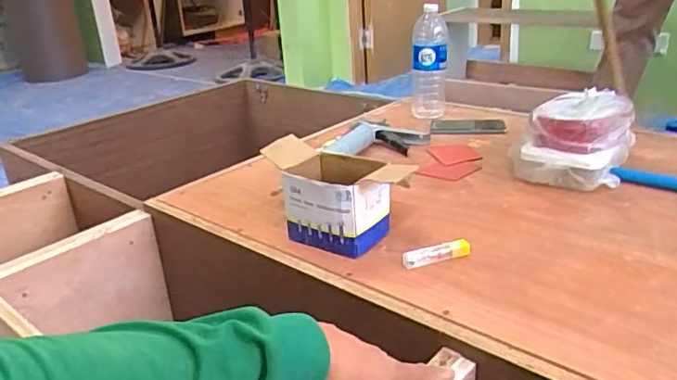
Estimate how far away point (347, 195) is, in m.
0.750
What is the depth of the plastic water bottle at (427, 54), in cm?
129.4
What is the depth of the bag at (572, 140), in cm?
95.8
